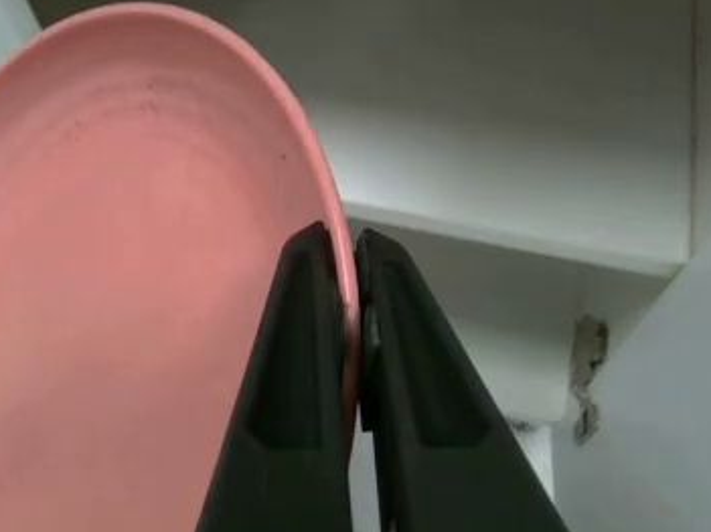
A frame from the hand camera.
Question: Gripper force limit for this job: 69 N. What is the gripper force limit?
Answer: The gripper force limit is 69 N.

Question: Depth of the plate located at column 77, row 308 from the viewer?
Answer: Roughly 0.167 metres from the viewpoint.

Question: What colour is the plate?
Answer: The plate is pink.

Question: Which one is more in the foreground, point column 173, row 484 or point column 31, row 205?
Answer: It looks like point column 173, row 484 is nearer.

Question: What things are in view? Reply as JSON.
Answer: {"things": ["plate", "gripper fingers", "cabinet", "shelf", "cabinet door", "hinge"]}

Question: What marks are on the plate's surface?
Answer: It has a few small dark specks near its rim.

